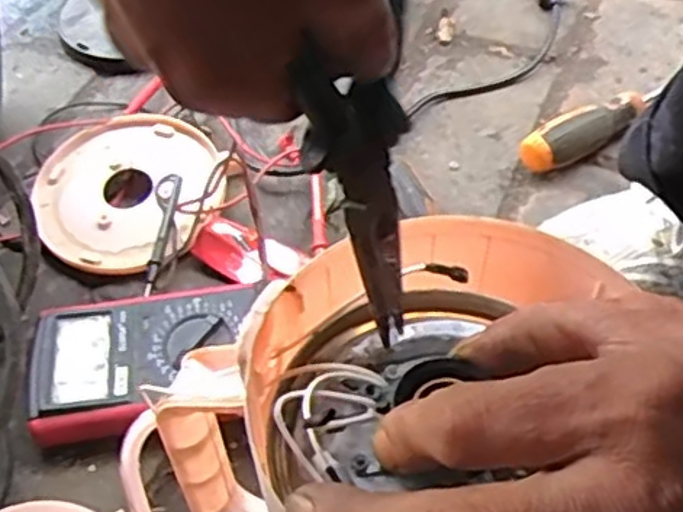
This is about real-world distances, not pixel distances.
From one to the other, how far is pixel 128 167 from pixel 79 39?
0.197 metres

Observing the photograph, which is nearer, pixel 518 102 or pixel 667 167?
pixel 667 167

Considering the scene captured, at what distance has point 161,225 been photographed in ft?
1.932

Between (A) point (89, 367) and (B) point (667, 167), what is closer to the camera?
(B) point (667, 167)

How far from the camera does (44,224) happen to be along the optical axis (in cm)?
60.9

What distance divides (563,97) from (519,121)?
49 mm

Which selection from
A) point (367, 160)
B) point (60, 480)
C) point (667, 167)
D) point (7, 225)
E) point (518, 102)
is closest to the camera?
point (367, 160)

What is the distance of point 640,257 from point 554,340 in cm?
25.5

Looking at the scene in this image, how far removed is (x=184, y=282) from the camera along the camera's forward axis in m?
0.578

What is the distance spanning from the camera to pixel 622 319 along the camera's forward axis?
24.9 cm

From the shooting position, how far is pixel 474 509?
0.654ft

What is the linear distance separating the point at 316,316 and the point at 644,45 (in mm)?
546

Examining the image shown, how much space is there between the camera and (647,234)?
49.4 centimetres

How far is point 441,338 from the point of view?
0.311 metres

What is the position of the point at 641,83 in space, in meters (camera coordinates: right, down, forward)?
(0.251, -0.144, 0.704)

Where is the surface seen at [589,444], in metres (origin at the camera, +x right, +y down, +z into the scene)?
(0.062, 0.047, 0.209)

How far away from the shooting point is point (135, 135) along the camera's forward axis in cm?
64.9

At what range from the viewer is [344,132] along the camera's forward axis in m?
0.251

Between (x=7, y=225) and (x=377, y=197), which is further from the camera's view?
(x=7, y=225)

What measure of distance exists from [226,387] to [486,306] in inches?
4.19

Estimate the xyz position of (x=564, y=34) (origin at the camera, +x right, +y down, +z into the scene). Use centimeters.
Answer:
(20.0, -19.9, 75.1)

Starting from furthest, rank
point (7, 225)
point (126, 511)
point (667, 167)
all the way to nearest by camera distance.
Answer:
point (7, 225)
point (126, 511)
point (667, 167)

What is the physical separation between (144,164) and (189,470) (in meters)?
0.311
